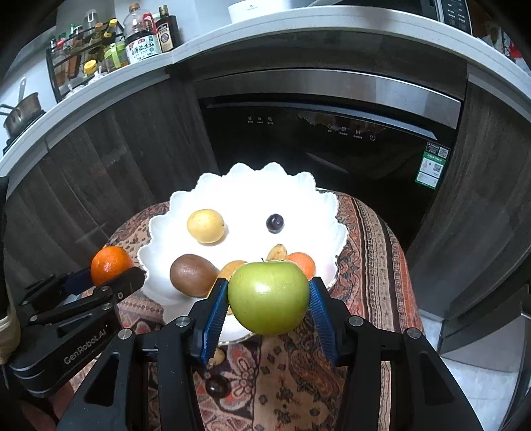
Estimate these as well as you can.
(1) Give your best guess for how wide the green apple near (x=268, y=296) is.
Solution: ~0.043 m.
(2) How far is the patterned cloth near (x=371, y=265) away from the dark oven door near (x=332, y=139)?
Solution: ~0.245 m.
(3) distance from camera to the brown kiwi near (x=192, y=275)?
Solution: ~0.238 m.
